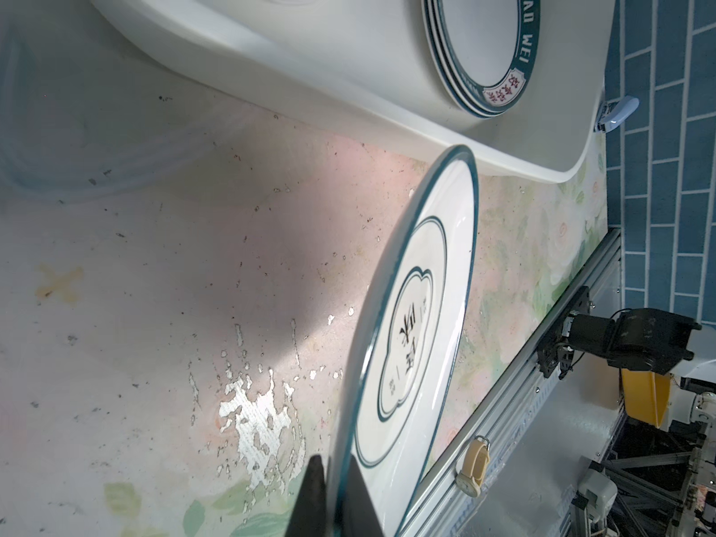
**Estimate depth: point x=76, y=438. Reply in plain English.**
About 15.4 cm from the camera.

**Which sits in front relative to the camera, point x=249, y=505 or point x=70, y=495? Reply in plain English.**
Point x=70, y=495 is closest.

**how far away is point x=583, y=118 from the camera in this shot
Reply in plain English.**
The depth is 35.1 cm.

**For the log: distance between point x=27, y=363 and point x=70, y=495? Reply in plain English.**
My estimate is 8.1 cm.

**how far apart point x=518, y=88 and point x=249, y=505
Reply in plain English.**
My estimate is 47.7 cm.

**For the log: distance between point x=76, y=438 and point x=583, y=118? Reply in plain English.**
About 50.2 cm, straight-line.

**What's the distance to point x=518, y=88 from the camera position? Reply in plain English.**
I'd estimate 37.1 cm.

